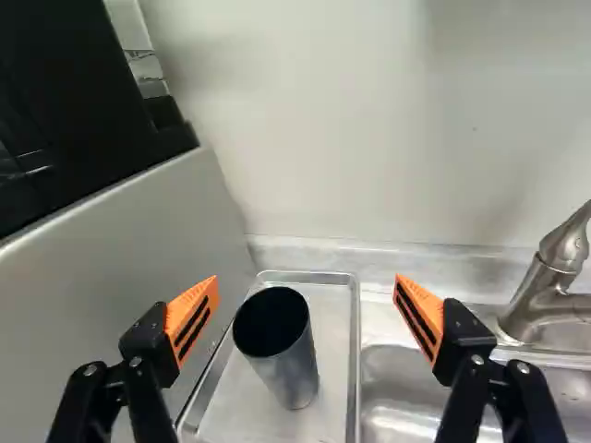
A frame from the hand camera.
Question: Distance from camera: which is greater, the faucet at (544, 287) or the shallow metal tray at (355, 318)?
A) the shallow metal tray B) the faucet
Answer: A

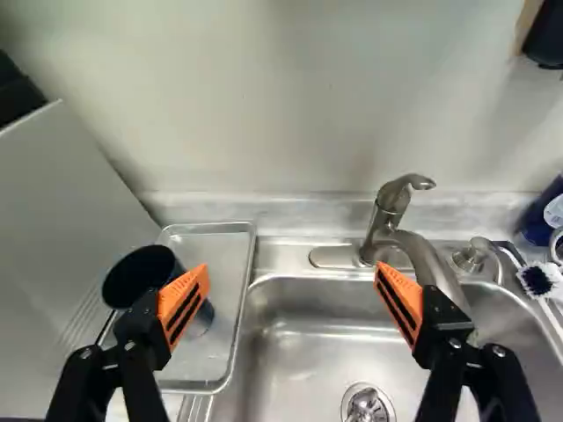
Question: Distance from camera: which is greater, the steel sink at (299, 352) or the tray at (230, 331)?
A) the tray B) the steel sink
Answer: B

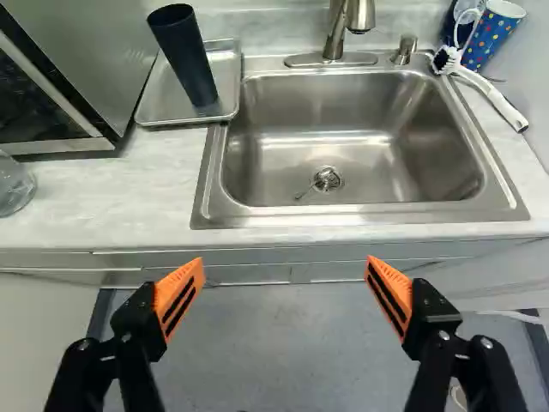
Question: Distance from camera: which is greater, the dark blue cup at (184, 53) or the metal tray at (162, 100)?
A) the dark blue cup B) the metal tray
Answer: B

